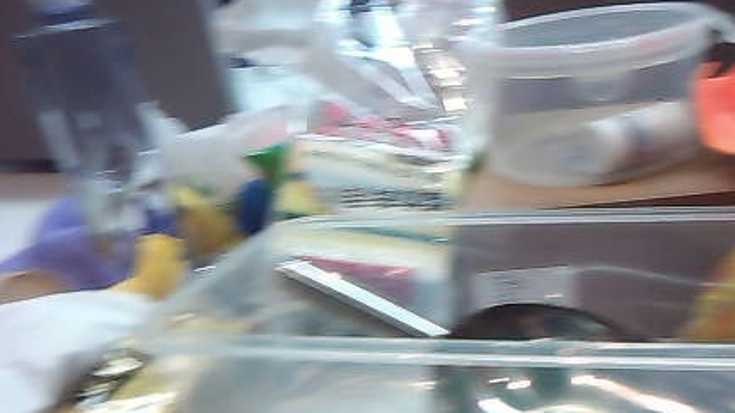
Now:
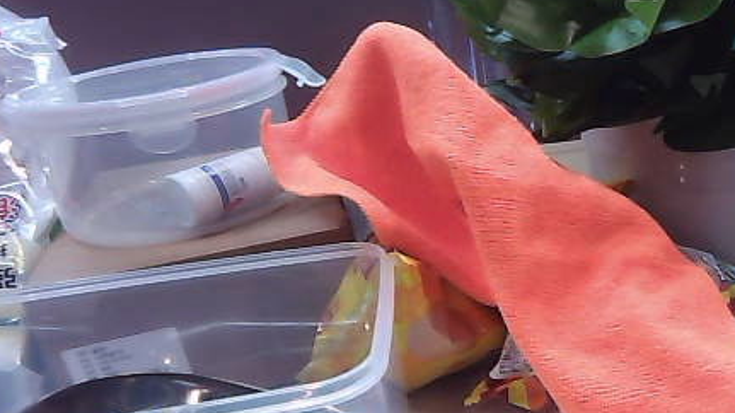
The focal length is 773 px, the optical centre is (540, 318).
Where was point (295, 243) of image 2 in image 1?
[697, 200]
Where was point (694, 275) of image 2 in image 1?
out of view
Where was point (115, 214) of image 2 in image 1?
[535, 154]
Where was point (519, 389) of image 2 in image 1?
out of view
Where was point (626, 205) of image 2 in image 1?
out of view
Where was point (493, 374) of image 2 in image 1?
out of view
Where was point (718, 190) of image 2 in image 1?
out of view
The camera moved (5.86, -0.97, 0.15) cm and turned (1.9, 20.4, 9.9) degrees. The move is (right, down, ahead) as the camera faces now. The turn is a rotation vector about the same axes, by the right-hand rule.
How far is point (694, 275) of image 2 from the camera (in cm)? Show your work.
Match in image 1: out of view, so can't triangulate
Estimated depth ≈ 35.5 cm
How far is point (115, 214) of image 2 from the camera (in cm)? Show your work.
Match in image 1: (535, 154)
Lens distortion: small
With the camera's turn undone = (535, 154) rotated by (-1.9, -20.4, -9.9) degrees = (220, 198)
Disparity in x = 220 − 115 = 105 px
Pixels from centre = 220 − 540 = -320 px
Depth = (focal length × move right − pixels from centre × move ahead) / disparity = (773 × 5.86 − (-320) × 0.15) / 105 = (4529.78 − (-48)) / 105 = 4577.78 / 105 = 43.6 cm
